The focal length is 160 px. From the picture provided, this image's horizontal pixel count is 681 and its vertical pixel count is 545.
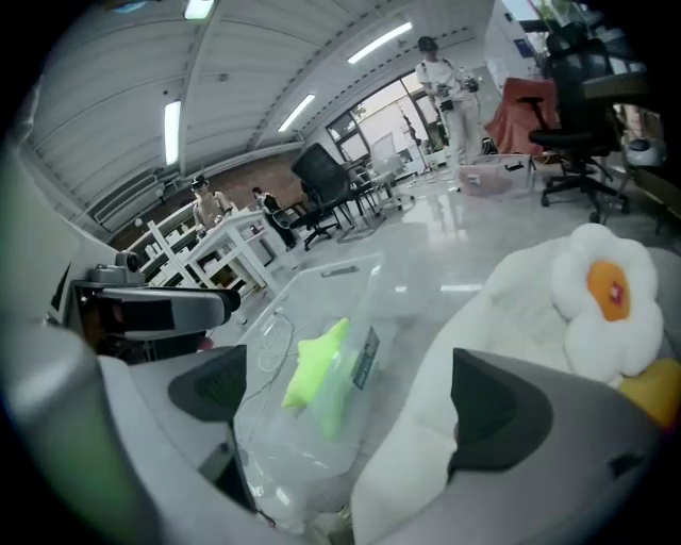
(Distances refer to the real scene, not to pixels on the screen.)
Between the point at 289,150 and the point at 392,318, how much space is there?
6.261 metres

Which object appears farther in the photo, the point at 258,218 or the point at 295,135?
the point at 295,135

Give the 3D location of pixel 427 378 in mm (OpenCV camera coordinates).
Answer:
(139, 176, 235)

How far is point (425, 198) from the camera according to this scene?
1.751 meters

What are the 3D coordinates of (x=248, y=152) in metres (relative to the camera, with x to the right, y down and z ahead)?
(-2.555, -3.222, 3.193)

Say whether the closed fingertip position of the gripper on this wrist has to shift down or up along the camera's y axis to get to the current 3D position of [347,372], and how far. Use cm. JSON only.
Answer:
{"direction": "down", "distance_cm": 15.7}

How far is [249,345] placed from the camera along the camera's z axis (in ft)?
1.740

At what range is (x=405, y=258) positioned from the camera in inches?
37.75

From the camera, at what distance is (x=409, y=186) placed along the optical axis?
2800mm

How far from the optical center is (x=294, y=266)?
2.077 m

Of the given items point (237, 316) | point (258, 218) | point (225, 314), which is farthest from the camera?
point (258, 218)

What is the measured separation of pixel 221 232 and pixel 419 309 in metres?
1.373

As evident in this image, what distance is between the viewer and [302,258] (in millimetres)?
2213

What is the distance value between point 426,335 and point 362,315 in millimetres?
318

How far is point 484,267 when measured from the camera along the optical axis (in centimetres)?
58.7

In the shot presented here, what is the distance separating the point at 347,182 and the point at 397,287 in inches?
44.72

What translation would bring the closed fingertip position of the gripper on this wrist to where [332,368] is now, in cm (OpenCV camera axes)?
(-2.0, 12.4, 17.8)

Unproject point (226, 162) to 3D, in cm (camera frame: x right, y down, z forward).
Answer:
(-291.0, -275.9, 286.2)

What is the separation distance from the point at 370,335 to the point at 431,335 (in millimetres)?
242

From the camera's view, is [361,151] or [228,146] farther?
[361,151]

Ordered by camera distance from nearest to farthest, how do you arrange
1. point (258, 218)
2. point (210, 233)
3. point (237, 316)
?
point (210, 233)
point (237, 316)
point (258, 218)

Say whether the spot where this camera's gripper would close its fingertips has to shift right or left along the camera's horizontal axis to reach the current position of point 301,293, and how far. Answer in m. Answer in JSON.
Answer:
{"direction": "left", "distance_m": 0.198}

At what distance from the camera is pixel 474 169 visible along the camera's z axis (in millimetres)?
952

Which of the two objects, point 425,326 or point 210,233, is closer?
point 425,326

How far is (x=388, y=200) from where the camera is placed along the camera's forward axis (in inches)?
76.67

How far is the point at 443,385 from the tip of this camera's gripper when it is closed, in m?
0.231

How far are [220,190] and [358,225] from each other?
12.028ft
